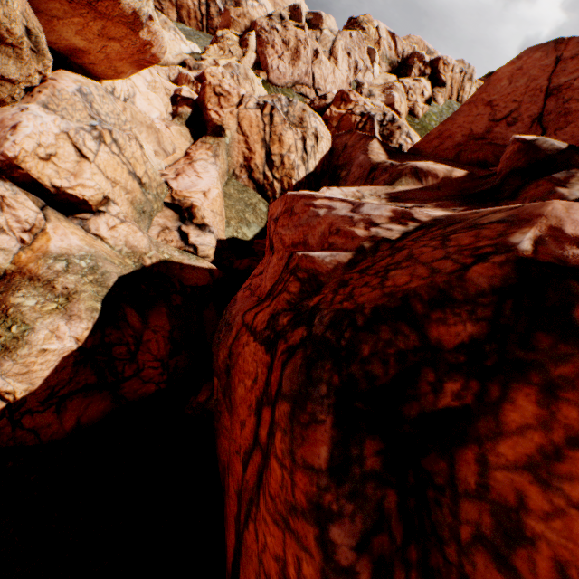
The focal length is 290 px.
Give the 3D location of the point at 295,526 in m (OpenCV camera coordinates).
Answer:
(0.09, 3.62, 4.43)

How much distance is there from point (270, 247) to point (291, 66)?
32667 millimetres

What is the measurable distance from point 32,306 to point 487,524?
1335 cm

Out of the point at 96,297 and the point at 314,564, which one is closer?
the point at 314,564

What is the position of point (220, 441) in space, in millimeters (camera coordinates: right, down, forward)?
(-2441, 5377, 10211)

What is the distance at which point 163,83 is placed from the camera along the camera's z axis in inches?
995

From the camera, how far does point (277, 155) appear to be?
2388 centimetres

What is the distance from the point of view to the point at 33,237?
11031mm

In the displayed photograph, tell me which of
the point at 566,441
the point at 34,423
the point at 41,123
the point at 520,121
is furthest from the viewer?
the point at 520,121

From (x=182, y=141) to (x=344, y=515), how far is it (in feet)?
82.7

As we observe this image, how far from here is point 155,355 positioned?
38.0 ft

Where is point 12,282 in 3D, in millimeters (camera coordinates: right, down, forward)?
(-9892, -242, 10328)

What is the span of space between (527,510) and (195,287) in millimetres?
14132

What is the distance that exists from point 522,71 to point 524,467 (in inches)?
1214

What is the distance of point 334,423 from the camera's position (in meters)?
4.47

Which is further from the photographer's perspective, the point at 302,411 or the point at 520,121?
the point at 520,121

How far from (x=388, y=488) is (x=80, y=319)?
11.1 meters

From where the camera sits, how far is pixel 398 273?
5219 millimetres

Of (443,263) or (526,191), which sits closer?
(443,263)

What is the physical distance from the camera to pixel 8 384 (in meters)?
9.37

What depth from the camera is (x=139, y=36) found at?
13.6 metres

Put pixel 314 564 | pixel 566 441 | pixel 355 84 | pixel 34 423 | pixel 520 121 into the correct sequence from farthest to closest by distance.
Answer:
pixel 355 84 → pixel 520 121 → pixel 34 423 → pixel 314 564 → pixel 566 441

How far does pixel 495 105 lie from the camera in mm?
23297
